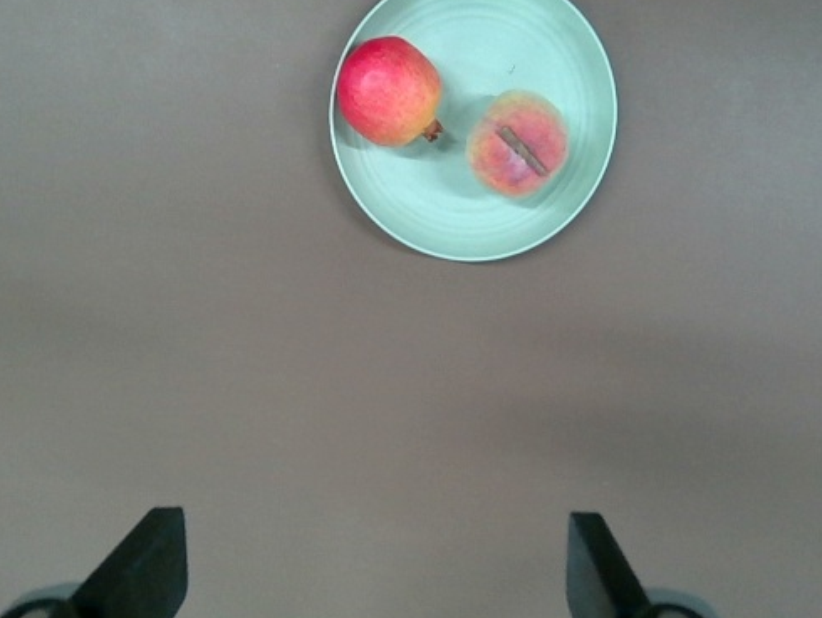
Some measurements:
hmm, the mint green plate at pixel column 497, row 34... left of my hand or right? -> Looks like right.
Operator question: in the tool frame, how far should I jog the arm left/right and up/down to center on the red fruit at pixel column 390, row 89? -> The in-plane displacement from the gripper axis to the red fruit at pixel column 390, row 89 amounts to 0.4 in left and 6.5 in up.
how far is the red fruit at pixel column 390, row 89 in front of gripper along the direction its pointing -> 12.4 in ahead.
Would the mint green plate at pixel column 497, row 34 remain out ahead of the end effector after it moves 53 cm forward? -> No
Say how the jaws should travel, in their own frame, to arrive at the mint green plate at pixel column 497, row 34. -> Go 2.8 in right, 8.7 in up and 14.9 in forward.
